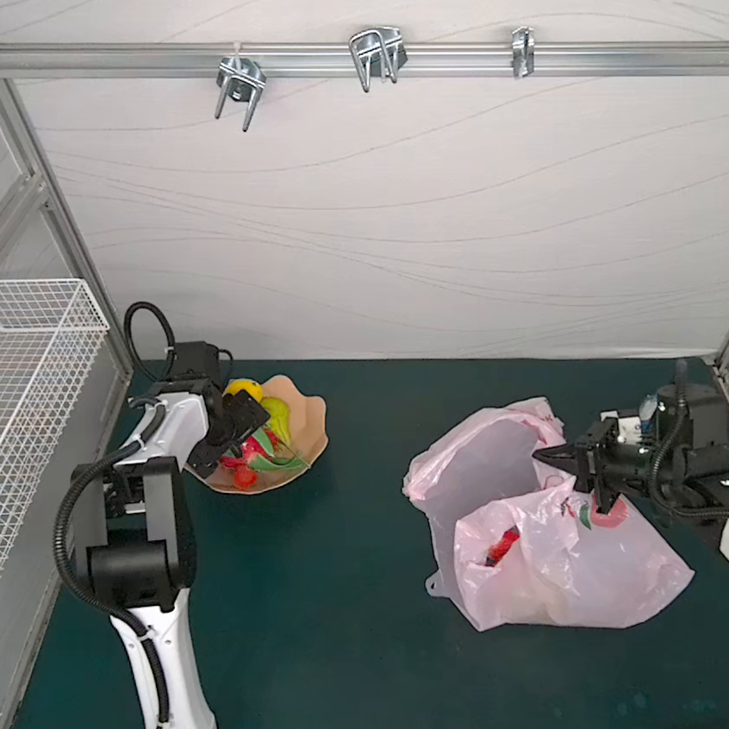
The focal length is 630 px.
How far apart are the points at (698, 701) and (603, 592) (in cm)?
22.7
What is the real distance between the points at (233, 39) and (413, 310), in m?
0.52
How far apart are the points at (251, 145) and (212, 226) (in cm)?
16.3
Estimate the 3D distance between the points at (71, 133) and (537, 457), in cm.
81.9
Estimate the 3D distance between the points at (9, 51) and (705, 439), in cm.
98.3
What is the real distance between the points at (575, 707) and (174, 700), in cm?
50.9
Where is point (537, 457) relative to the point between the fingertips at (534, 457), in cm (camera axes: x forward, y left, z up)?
-1.2, -0.1, 0.0
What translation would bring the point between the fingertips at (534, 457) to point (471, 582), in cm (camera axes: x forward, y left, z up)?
-0.6, 8.1, -15.8
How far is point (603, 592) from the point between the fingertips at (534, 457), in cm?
18.5
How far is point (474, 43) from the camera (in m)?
0.82
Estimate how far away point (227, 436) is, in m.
0.92
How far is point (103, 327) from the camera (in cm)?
82.5
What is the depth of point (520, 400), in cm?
92.3
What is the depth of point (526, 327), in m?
1.23
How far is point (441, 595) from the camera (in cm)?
90.3
